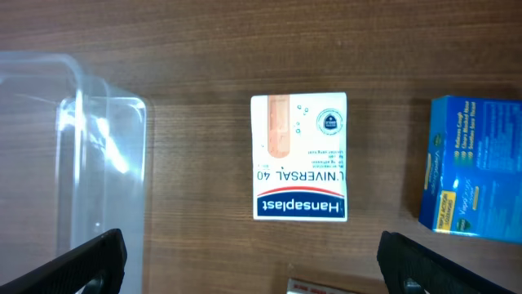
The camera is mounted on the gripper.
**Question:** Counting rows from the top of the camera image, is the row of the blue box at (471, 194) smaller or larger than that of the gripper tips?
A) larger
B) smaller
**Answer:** B

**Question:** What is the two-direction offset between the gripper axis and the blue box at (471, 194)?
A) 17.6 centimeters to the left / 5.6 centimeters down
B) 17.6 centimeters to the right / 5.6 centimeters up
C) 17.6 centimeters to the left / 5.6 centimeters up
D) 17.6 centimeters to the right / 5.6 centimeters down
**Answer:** D

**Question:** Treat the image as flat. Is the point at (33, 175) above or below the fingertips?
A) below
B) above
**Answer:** B

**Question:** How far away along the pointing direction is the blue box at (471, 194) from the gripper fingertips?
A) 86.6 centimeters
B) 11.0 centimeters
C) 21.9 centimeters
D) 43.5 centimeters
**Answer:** B

